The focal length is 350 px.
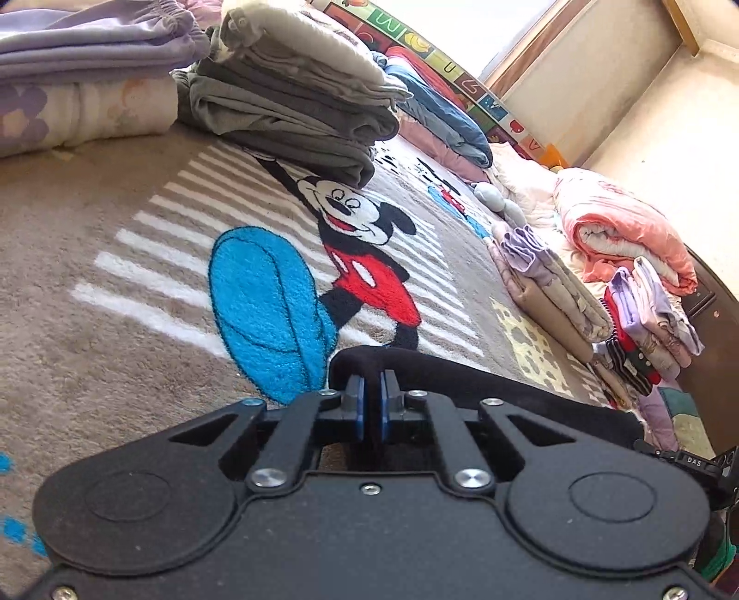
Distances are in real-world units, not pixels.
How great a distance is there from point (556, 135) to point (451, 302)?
1853mm

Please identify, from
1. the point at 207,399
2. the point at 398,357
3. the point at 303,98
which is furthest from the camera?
the point at 303,98

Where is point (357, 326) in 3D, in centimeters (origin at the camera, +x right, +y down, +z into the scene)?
(-0.9, 1.9, 22.2)

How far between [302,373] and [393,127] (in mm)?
334

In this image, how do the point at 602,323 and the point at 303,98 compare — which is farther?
the point at 602,323

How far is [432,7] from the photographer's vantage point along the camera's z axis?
1205 mm

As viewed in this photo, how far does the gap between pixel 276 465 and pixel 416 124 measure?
1.217m

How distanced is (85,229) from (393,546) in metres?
0.192

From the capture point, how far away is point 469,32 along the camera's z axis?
1.312 m

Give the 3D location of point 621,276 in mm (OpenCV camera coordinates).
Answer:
(542, -44, 600)

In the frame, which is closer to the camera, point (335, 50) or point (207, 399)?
point (207, 399)

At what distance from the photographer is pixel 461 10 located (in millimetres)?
1229

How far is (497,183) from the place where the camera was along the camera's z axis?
1259 mm

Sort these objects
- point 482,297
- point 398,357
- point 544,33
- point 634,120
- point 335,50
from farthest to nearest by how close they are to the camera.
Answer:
point 634,120 → point 544,33 → point 482,297 → point 335,50 → point 398,357

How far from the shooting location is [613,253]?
89.7cm

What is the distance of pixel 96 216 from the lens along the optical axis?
141mm

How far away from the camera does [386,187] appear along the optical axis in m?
0.483

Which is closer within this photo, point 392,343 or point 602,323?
point 392,343

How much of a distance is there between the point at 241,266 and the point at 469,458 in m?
0.168

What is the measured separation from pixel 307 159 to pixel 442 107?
98.6 cm

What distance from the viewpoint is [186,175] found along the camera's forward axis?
0.218m

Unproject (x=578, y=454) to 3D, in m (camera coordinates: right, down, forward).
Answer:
(0.046, 0.035, 0.061)

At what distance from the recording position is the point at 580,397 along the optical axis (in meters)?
0.419
